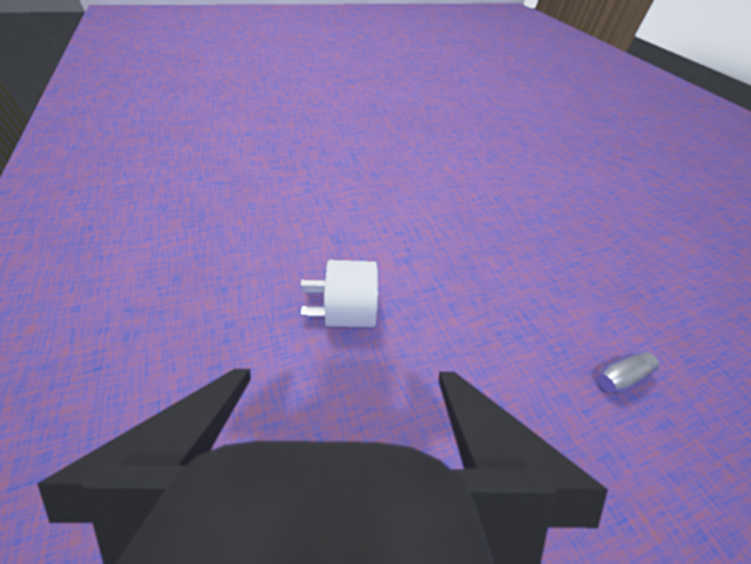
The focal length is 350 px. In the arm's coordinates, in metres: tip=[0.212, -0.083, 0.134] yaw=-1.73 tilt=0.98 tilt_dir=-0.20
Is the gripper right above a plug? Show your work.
Plug: pixel (345, 294)
Where the gripper would land, going straight down: (344, 448)
Gap right in the picture ≈ -0.004 m
Gap up in the picture ≈ 0.088 m
Picture right, in the arm's axes = (cos(yaw), sin(yaw)) = (cos(-1.73), sin(-1.73)) = (-0.159, -0.987)
Picture up, in the arm's axes = (-sin(yaw), cos(yaw)) = (0.987, -0.159)
Move = gap right × picture right + gap up × picture up = -0.004 × (-0.159, -0.987) + 0.088 × (0.987, -0.159) = (0.087, -0.010) m
Goal = tip + move = (0.212, -0.083) + (0.087, -0.010) = (0.299, -0.093) m
Length of the move = √(0.087² + (-0.010)²) = 0.088 m
Lined up (within 0.02 m)? 0.088 ≥ 0.02, so no
